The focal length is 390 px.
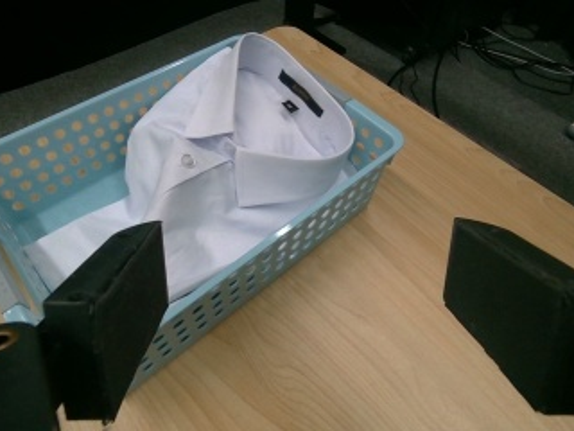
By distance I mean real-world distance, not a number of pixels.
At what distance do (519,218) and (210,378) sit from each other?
0.317 metres

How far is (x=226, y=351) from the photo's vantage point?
11.46 inches

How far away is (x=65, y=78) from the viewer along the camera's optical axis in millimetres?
1479

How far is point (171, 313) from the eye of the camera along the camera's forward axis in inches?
8.65

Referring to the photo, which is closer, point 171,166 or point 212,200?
point 171,166

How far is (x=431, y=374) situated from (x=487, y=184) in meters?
0.211

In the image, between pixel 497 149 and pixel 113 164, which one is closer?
pixel 113 164

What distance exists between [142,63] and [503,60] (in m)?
1.537

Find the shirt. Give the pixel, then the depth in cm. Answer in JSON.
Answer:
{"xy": [241, 169], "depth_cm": 32.1}

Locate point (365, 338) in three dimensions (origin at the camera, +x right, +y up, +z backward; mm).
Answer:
(60, -95, -304)

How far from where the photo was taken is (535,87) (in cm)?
162.7

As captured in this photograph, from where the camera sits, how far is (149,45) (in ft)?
5.326

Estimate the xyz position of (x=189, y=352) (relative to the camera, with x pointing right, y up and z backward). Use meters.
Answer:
(-0.073, -0.103, -0.289)

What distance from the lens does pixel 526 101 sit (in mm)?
1572

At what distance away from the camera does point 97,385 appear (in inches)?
2.47

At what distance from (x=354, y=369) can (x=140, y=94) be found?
0.296 m

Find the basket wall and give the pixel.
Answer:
(286, 246)

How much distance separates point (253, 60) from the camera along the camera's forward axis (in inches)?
14.80

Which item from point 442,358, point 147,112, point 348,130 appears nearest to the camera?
point 442,358
